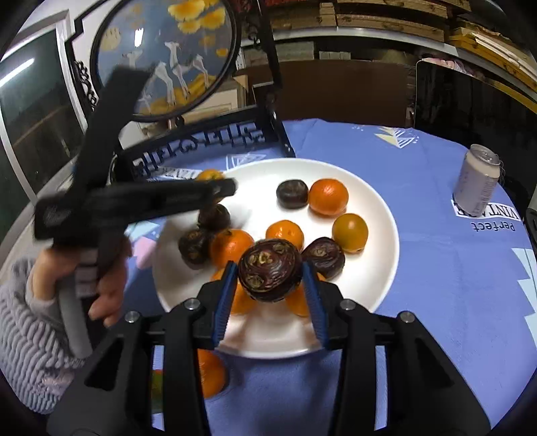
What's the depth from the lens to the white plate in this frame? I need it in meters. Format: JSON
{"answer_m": 0.196}
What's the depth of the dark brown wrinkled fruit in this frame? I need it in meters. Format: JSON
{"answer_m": 0.108}
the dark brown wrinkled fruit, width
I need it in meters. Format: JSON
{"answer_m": 0.039}
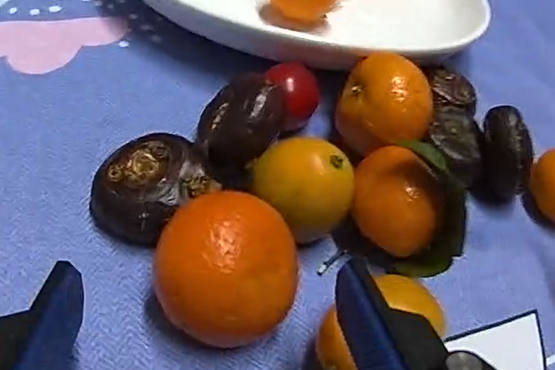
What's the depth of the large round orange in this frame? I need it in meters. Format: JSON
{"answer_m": 0.124}
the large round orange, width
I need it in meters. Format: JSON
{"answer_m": 0.041}
